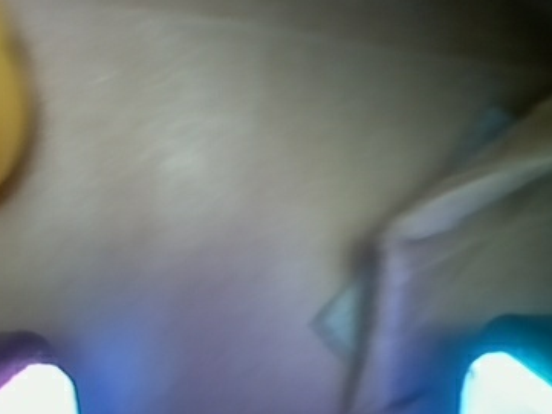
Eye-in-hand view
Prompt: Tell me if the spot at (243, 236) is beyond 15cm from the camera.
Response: No.

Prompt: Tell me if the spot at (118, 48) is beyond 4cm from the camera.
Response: Yes.

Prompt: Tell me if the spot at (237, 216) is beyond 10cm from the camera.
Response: No.

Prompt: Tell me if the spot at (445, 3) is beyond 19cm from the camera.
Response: No.

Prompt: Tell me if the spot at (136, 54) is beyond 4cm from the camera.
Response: Yes.

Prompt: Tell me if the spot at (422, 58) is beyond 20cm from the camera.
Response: No.

